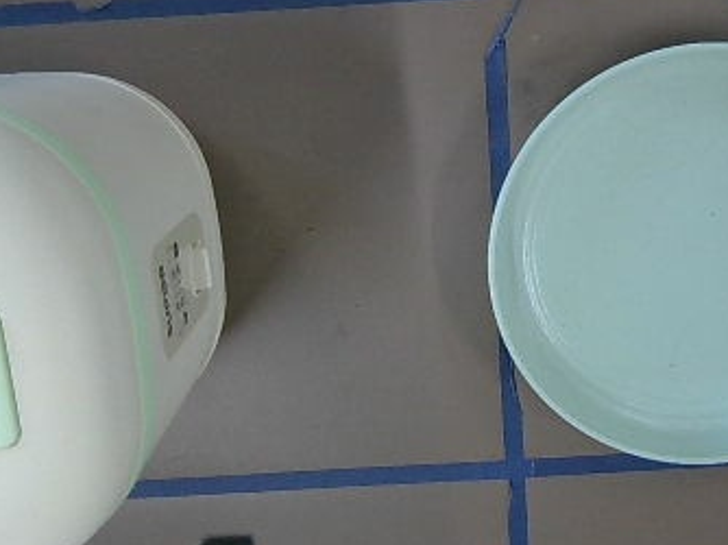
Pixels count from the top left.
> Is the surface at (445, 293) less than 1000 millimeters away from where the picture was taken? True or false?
true
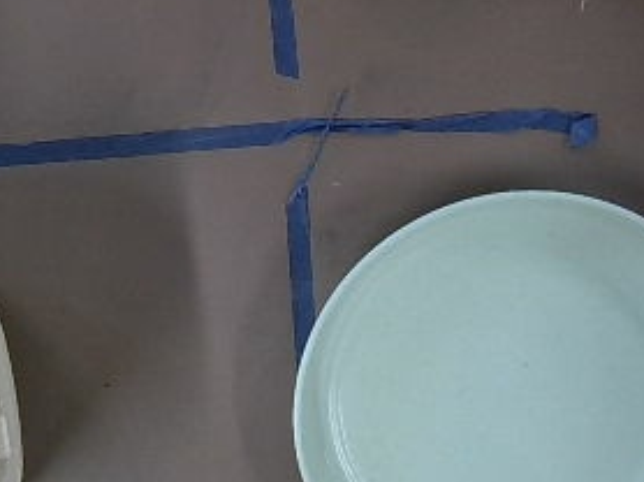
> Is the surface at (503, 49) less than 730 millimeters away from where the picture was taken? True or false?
true
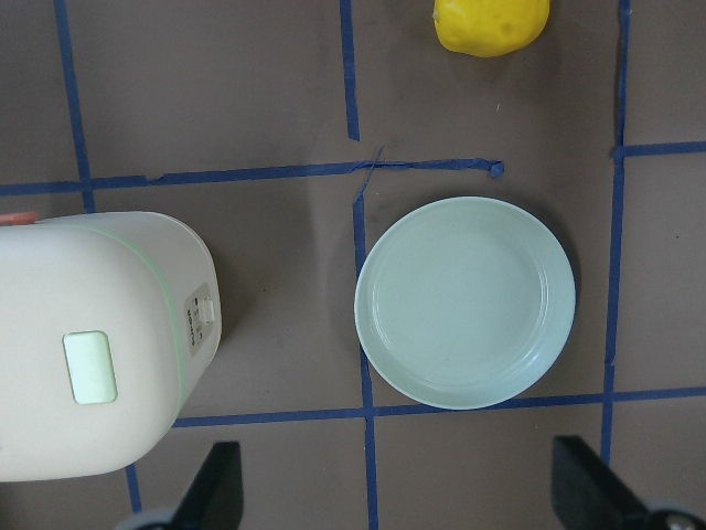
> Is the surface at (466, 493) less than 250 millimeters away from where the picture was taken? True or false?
false
